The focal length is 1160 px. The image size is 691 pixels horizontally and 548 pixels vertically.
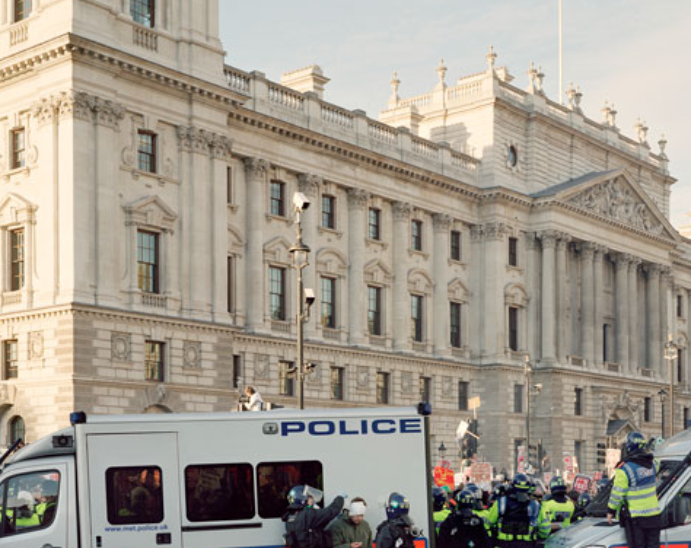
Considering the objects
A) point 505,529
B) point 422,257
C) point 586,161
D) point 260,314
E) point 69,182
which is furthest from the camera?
point 586,161

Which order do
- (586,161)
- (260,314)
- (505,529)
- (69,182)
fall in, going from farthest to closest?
(586,161) → (260,314) → (69,182) → (505,529)

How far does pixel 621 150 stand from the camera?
71.5 m

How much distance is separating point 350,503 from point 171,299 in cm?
2780

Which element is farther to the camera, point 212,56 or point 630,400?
point 630,400

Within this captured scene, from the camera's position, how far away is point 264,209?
4739cm

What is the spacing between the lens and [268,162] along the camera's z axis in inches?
1876

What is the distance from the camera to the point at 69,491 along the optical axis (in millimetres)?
13140

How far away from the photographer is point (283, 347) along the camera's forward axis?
47.7 m

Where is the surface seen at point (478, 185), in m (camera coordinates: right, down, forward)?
(6.86, -4.53, 60.26)

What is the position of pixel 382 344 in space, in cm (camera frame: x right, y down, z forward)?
(171, 326, 5364)

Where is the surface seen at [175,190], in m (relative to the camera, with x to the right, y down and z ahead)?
(-6.09, -3.01, 41.62)

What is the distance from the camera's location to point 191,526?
13.4 meters

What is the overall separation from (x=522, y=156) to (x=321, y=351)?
1902cm

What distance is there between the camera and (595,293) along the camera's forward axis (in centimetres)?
6605

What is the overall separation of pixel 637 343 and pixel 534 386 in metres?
13.6

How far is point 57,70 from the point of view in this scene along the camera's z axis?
126ft

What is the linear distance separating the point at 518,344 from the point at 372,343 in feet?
37.4

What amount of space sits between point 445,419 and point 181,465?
4426 cm

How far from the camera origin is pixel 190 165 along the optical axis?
4216cm

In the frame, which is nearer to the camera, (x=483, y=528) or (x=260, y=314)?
(x=483, y=528)

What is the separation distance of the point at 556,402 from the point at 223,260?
25437 millimetres

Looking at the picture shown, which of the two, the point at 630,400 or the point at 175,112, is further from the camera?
the point at 630,400
